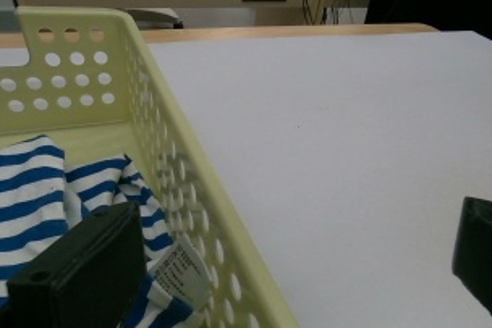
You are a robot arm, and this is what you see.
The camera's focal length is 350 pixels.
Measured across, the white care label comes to 2.6 centimeters.
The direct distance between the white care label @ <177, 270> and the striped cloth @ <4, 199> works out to 10.9 centimeters.
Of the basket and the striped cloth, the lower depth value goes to the striped cloth.
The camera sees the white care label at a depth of 14.9 centimeters.
